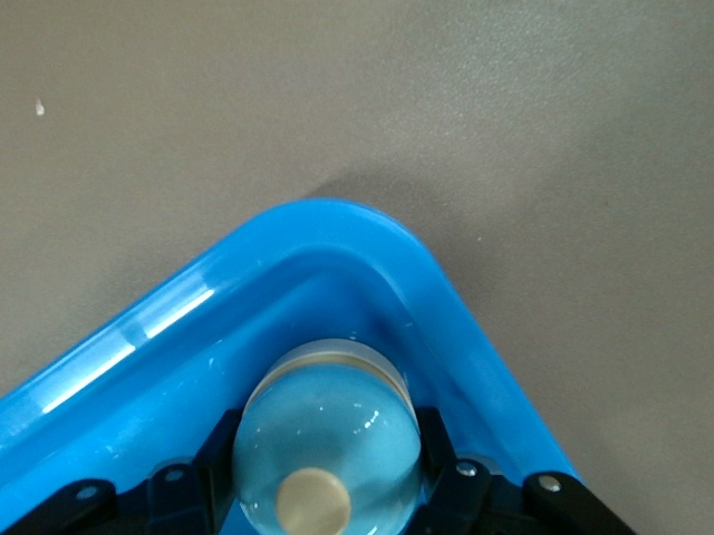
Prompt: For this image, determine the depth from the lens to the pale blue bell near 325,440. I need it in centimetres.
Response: Approx. 11.8cm

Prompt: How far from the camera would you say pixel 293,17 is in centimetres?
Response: Approx. 13.8cm

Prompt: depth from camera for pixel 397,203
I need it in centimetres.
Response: Approx. 14.6cm

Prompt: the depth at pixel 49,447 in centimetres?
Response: Approx. 15.1cm

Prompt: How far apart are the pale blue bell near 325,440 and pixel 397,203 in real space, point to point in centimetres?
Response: Approx. 7.8cm

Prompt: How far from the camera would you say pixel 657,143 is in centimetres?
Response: Approx. 13.9cm

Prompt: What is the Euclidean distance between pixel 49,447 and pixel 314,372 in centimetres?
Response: Approx. 10.4cm

